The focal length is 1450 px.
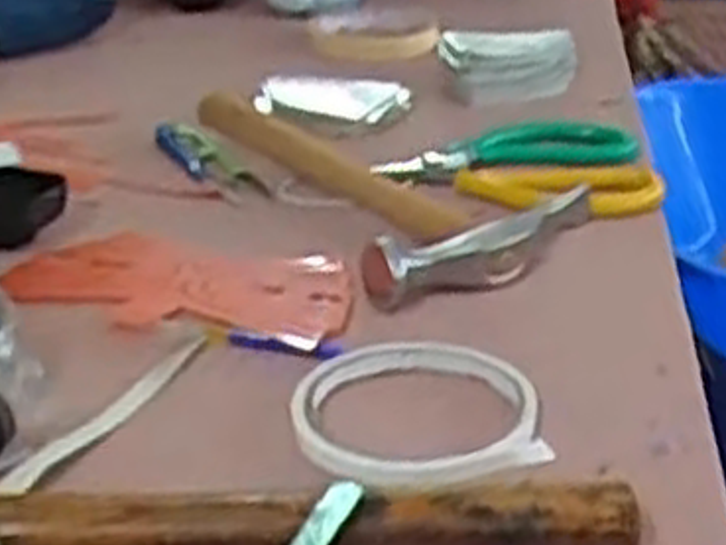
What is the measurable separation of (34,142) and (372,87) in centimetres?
19.6

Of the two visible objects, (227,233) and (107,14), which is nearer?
(227,233)

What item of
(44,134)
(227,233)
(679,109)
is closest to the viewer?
(227,233)

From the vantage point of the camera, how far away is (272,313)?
627 mm

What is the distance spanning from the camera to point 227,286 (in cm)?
63.8

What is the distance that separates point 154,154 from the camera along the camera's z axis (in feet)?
2.707

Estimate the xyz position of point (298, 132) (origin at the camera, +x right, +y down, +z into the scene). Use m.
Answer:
(-0.035, -0.075, 0.782)

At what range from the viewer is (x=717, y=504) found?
1.583 feet

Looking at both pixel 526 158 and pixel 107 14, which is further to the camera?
pixel 107 14

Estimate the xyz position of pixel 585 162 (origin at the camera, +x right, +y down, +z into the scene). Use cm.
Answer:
(12.0, -6.0, 77.5)

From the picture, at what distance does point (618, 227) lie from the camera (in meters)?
0.714

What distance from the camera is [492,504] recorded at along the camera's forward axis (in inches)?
17.80

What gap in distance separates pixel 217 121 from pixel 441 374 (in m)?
0.267

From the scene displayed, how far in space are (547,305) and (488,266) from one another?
0.040 meters

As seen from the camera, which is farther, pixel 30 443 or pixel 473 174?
pixel 473 174

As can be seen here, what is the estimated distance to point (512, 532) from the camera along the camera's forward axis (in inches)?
17.70

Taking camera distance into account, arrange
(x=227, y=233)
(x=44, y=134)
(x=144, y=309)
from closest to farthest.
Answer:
(x=144, y=309) → (x=227, y=233) → (x=44, y=134)

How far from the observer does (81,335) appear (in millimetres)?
603

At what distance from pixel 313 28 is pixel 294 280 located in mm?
449

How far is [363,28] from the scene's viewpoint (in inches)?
41.70

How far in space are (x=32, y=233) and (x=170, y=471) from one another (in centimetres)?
19.2

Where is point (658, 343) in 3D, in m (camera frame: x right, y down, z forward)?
(0.142, 0.034, 0.691)

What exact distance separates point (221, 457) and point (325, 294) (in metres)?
0.113
